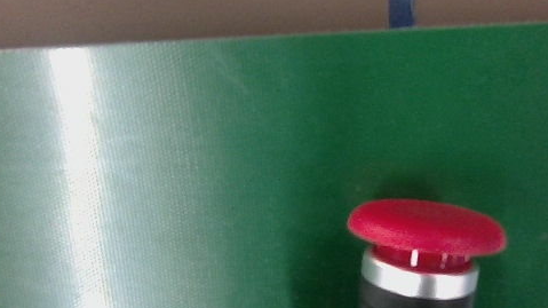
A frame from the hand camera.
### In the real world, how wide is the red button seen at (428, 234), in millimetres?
A grasp on the red button seen at (428, 234) requires a jaw opening of about 18 millimetres.

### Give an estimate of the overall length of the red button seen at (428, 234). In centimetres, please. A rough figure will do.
Physically, the red button seen at (428, 234) is about 4 centimetres in length.

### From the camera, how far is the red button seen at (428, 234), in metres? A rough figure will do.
Relative to the camera, the red button seen at (428, 234) sits at a depth of 0.13 metres.

